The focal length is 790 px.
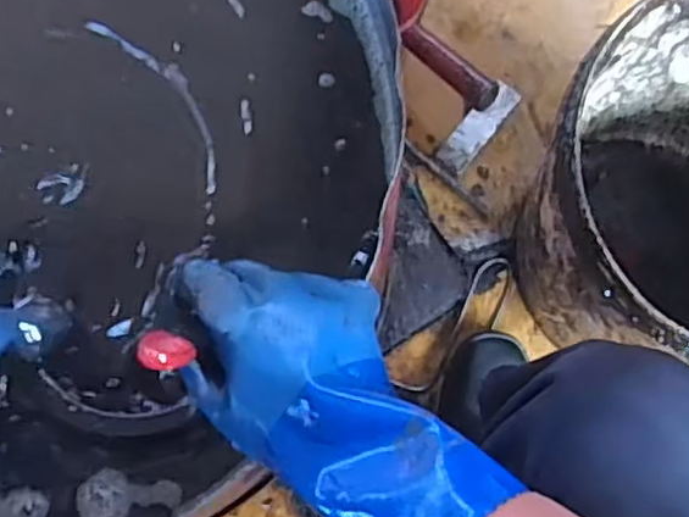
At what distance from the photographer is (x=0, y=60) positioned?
0.559 metres

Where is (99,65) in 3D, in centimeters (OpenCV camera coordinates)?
(-15.7, -12.4, 55.6)

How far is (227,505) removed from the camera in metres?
0.573

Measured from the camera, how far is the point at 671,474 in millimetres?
342

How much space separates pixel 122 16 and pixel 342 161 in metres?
0.173

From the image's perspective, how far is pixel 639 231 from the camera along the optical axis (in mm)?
829

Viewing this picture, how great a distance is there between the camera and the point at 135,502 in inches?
19.57

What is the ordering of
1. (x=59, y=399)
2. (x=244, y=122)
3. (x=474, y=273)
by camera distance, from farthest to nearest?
1. (x=474, y=273)
2. (x=244, y=122)
3. (x=59, y=399)

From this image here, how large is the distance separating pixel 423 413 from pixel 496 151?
1.698 feet

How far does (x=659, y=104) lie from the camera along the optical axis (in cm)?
76.6

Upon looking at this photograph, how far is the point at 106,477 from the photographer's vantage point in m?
0.499

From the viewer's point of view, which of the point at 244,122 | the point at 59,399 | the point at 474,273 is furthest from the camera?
the point at 474,273

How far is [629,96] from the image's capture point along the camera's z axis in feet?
2.431

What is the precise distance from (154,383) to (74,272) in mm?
88

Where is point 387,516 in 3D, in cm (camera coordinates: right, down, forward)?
(2.1, 12.4, 37.0)

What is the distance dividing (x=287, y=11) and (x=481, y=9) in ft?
1.248

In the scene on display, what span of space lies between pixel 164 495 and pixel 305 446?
0.499 feet

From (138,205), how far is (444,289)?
34.9 cm

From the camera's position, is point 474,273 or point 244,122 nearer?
point 244,122

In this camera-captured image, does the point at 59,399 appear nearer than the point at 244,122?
Yes

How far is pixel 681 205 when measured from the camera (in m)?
0.832

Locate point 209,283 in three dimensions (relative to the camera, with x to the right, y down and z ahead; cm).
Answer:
(-7.0, 1.5, 43.2)
